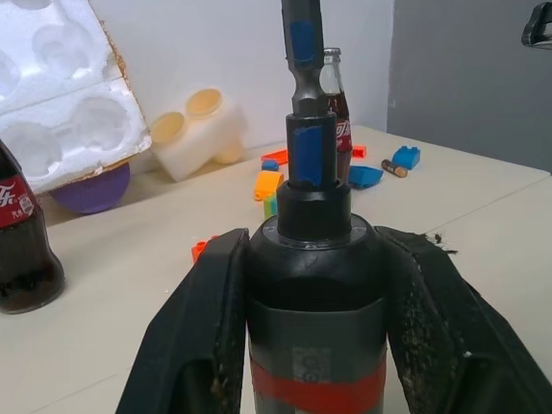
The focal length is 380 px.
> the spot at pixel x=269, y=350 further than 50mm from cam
yes
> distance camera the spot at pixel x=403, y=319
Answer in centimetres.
7.6cm
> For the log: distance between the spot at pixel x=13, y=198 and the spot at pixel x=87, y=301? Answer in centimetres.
10.2cm
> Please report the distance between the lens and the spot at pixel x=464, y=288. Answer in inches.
2.6in
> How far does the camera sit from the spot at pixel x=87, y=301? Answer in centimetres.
32.3cm
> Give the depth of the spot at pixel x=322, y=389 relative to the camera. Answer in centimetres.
8.2cm
